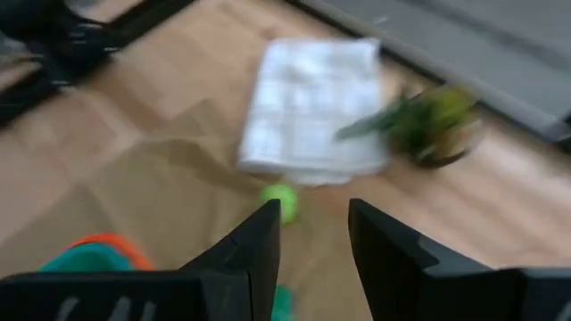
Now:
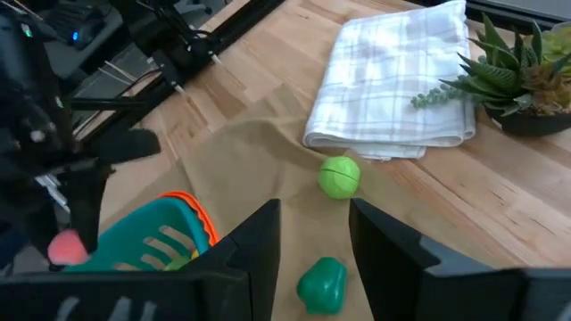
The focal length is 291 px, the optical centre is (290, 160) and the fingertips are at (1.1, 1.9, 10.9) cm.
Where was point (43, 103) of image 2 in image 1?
out of view
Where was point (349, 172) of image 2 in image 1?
[287, 198]
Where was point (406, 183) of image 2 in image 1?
[336, 207]
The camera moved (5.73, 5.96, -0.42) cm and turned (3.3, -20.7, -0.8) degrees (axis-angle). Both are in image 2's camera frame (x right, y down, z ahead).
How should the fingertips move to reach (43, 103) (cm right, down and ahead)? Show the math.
In image 1: out of view, so can't triangulate
Estimated depth ≈ 23.8 cm
Right of the camera ≈ -20.5 cm
Down from the camera ≈ -4.7 cm
From the fingertips = (right, down, depth) - fingertips = (-20.5, -4.7, 23.8) - (1.1, 1.9, 10.9) = (-21.6, -6.6, 12.9) cm
If I closed now, would that point be between the fingertips? no
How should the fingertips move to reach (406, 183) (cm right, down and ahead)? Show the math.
In image 1: (336, 207)
Lens distortion: small
With the camera's turn undone = (336, 207) rotated by (-3.3, 20.7, 0.8) degrees = (456, 234)
Shift in y = 234 - 183 = 51 px
Pixels from centre = 234 - 160 = 74 px
Depth = (focal length * move down - pixels from centre * move ahead) / shift = (291 * 5.96 - 74 * (-0.42)) / 51 = (1734.36 - (-31.08)) / 51 = 1765.44 / 51 = 34.6 cm
Right of the camera ≈ 13.9 cm
Down from the camera ≈ 2.7 cm
From the fingertips = (right, down, depth) - fingertips = (13.9, 2.7, 34.6) - (1.1, 1.9, 10.9) = (12.8, 0.8, 23.7) cm
If I closed now, would that point be between the fingertips? no
